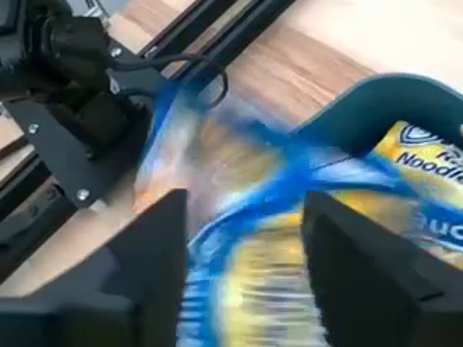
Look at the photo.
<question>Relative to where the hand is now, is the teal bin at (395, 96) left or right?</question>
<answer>right</answer>
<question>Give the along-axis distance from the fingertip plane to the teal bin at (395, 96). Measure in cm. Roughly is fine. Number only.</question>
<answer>13</answer>
